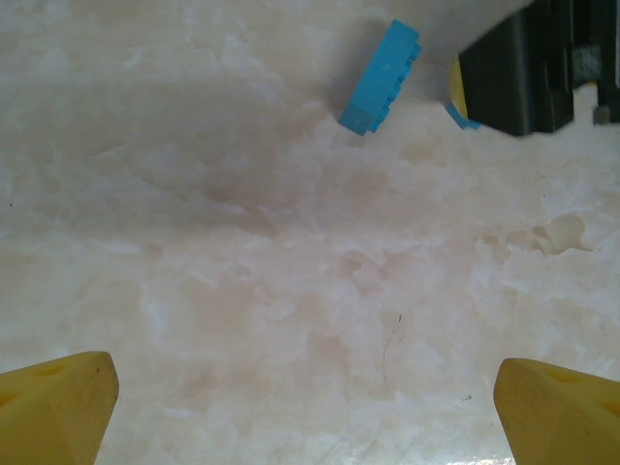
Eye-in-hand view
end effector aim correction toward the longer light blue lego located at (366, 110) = 3.5 centimeters right, then 4.0 centimeters up
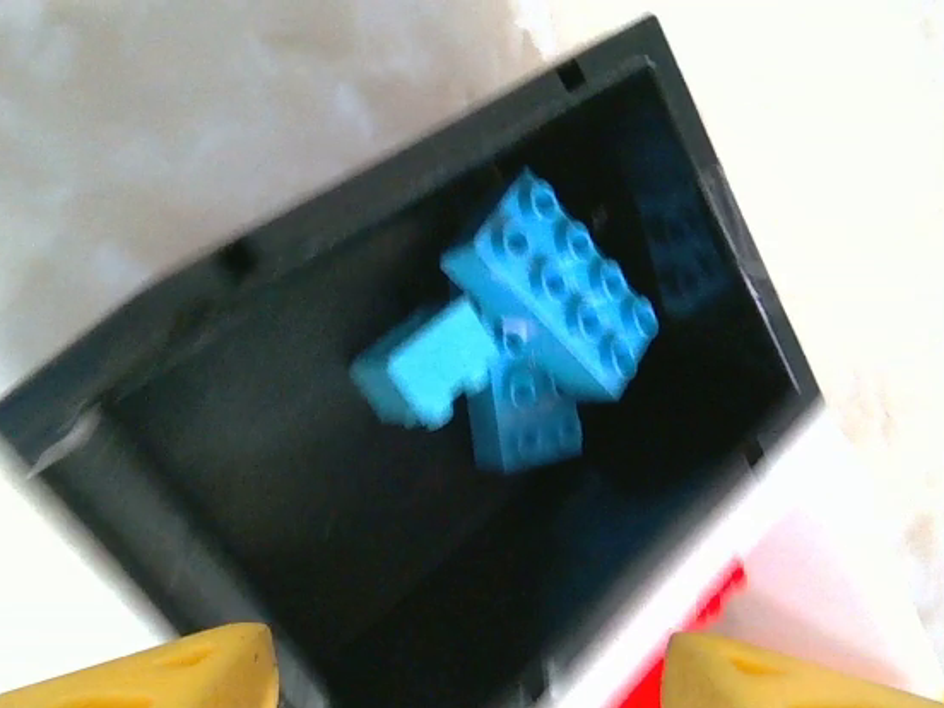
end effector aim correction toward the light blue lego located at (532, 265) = 1.7 centimeters right, then 2.7 centimeters up
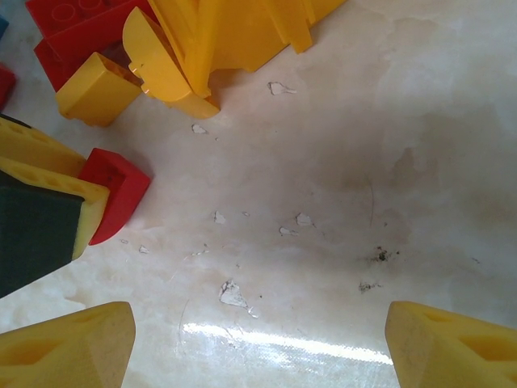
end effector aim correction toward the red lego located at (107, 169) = 8.7 centimeters left, then 0.8 centimeters up
